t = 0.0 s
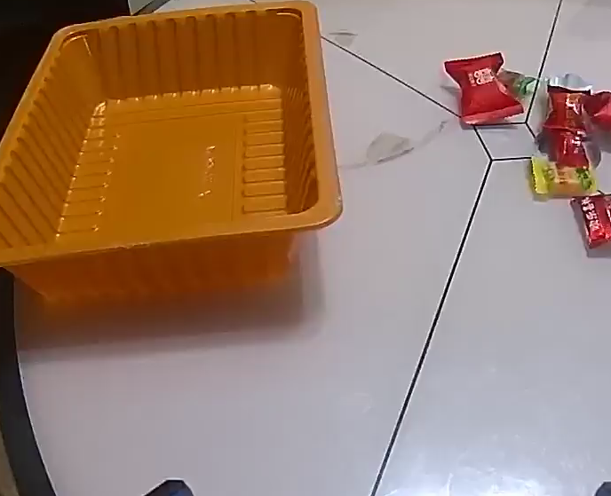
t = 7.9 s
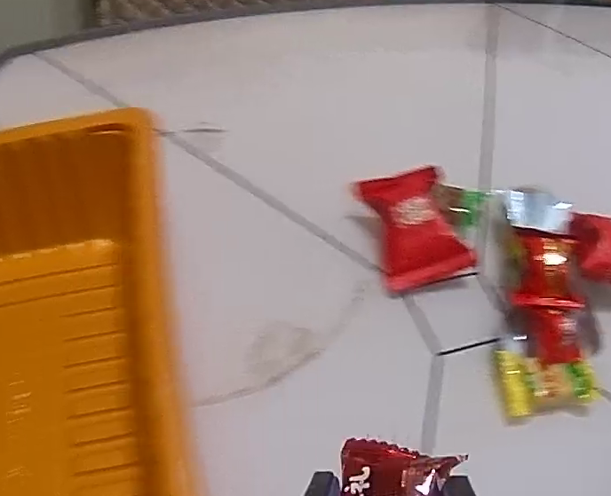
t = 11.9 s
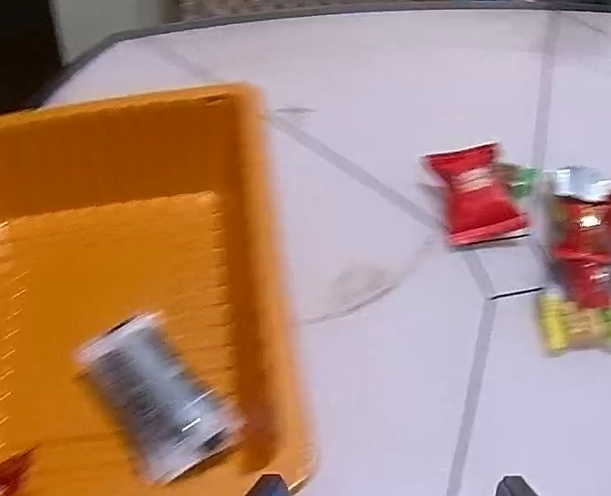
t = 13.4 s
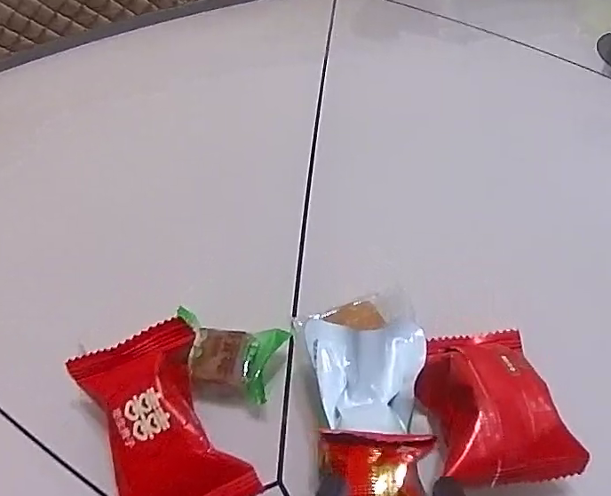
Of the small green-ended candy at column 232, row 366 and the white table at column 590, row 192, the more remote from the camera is the white table.
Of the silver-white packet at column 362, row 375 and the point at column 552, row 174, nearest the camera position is the silver-white packet at column 362, row 375.
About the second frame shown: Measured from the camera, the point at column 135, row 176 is 30.5 centimetres away.
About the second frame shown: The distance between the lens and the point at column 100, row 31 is 55.7 centimetres.
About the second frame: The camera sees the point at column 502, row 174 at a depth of 42.6 centimetres.
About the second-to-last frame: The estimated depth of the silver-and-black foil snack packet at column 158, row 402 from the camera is 29.9 centimetres.
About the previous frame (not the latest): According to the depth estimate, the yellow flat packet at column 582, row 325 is 34.2 centimetres from the camera.
